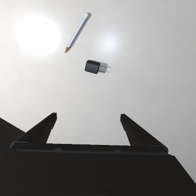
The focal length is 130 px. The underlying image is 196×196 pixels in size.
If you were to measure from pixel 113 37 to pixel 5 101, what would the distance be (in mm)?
430

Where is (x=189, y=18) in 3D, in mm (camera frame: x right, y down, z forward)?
(189, -165, 291)

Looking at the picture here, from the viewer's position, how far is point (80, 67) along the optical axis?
35.9 cm

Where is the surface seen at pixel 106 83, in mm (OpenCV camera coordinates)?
(23, -40, 372)

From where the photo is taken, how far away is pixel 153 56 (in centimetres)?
32.9

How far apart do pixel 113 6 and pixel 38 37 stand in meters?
0.200

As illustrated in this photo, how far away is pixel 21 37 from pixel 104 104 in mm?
305

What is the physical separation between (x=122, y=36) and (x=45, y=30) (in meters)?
0.199

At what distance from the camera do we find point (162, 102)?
37.8 cm

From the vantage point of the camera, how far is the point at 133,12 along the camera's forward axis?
0.966ft

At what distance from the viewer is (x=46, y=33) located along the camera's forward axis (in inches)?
13.02

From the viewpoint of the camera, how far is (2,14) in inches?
12.59

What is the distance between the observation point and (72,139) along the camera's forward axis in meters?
0.483

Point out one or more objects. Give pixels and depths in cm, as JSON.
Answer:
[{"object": "pencil", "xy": [77, 31], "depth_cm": 31.3}, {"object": "charger", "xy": [93, 67], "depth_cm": 32.9}]

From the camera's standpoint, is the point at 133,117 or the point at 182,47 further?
the point at 133,117

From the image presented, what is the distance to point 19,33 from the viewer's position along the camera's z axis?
0.337 m

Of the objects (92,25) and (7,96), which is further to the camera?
(7,96)
